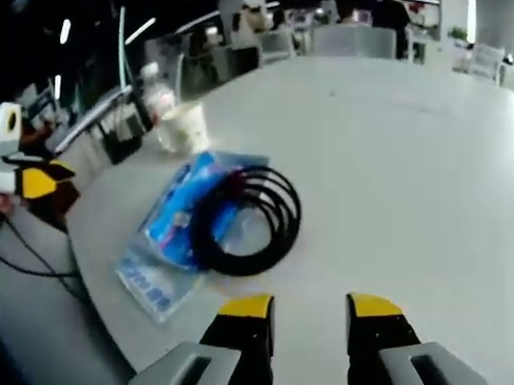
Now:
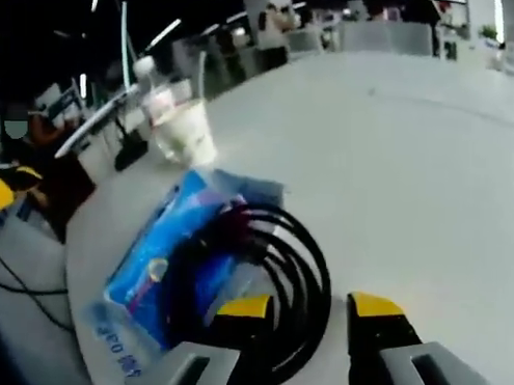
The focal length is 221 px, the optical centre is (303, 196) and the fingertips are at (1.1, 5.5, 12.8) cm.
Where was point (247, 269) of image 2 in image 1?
[246, 212]
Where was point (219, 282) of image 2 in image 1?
[227, 223]
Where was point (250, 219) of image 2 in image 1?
[249, 178]
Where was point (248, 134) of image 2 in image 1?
[236, 127]
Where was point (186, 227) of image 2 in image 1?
[202, 188]
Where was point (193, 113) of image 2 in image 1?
[194, 110]
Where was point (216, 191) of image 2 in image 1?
[220, 164]
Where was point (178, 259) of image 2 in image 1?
[197, 209]
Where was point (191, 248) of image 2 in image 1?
[207, 200]
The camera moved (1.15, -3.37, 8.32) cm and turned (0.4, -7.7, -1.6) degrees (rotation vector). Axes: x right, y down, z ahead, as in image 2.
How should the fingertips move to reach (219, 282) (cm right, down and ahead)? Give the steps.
Same point in image 1: (227, 223)
Lens distortion: too large to triangulate
Depth by eye ≈ 13.4 cm
Right of the camera ≈ -5.7 cm
Down from the camera ≈ 5.9 cm
Offset = (right, down, depth) - fingertips = (-5.7, 5.9, 13.4) - (1.1, 5.5, 12.8) = (-6.8, 0.4, 0.6) cm
Would closing now pinch that exact spot? no
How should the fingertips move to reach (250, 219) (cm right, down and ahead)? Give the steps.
Same point in image 1: (249, 178)
Lens distortion: small
With the camera's turn undone = (249, 178) rotated by (-0.4, 7.7, 1.6) degrees = (280, 179)
Parallax in y = 179 - 219 = -40 px
Pixels from centre = 179 - 196 = -17 px
Depth = (focal length · move down - pixels from centre · move ahead) / parallax = (221 · (-3.37) - (-17) · 8.32) / (-40) = (-744.77 - (-141.44)) / (-40) = -603.33 / (-40) = 15.1 cm
Right of the camera = (x - centre x) · depth / focal length = (250 - 303) · 15.1 / 221 = -3.6 cm
Down from the camera = (y - centre y) · depth / focal length = (219 - 196) · 15.1 / 221 = 1.6 cm
Offset = (right, down, depth) - fingertips = (-3.6, 1.6, 15.1) - (1.1, 5.5, 12.8) = (-4.7, -3.9, 2.3) cm
Would closing now pinch that exact spot? no
